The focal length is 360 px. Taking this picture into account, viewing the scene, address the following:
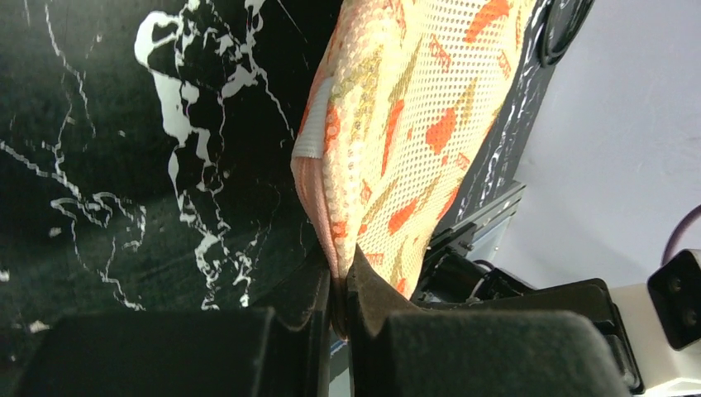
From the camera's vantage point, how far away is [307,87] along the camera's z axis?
19.2 cm

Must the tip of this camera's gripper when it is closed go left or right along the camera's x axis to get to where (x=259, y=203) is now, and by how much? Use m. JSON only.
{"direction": "left", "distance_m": 0.045}

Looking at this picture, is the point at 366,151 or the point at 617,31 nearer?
the point at 366,151

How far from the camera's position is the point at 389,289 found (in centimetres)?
8.9

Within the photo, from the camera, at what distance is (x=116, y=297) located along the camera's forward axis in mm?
162

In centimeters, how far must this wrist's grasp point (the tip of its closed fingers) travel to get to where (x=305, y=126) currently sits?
6.4

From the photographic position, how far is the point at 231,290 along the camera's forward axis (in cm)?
21.5

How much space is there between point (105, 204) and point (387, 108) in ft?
0.385

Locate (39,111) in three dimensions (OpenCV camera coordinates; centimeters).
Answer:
(-9.9, -3.0, 11.5)

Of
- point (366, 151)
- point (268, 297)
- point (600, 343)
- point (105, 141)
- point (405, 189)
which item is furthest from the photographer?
point (405, 189)

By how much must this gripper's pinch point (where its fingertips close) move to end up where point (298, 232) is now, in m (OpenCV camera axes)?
(-0.028, 0.003, 0.089)

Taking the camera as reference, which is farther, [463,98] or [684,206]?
[684,206]

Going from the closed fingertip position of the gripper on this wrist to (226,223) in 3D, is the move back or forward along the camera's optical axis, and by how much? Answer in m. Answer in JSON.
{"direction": "forward", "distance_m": 0.041}

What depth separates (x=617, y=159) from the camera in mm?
515

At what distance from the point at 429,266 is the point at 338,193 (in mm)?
361

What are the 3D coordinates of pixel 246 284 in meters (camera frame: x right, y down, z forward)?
(-0.061, 0.052, 0.223)

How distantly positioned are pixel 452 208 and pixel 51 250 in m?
0.383

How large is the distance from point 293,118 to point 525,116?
1.345 ft

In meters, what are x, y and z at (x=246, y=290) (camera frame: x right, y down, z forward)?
(-0.061, 0.056, 0.225)

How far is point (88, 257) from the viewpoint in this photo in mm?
146

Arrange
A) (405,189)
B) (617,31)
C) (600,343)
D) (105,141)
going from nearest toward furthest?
1. (600,343)
2. (105,141)
3. (405,189)
4. (617,31)

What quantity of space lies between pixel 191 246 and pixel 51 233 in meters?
0.059

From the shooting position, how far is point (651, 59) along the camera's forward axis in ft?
1.510

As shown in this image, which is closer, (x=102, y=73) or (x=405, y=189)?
(x=102, y=73)

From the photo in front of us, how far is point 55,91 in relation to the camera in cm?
11.6

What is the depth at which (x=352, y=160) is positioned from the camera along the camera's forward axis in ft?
0.326
